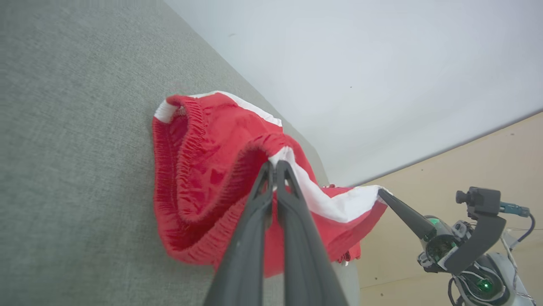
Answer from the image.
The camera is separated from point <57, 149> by 12.2cm.
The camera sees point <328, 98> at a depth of 69.8cm.
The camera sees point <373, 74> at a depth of 60.9cm.
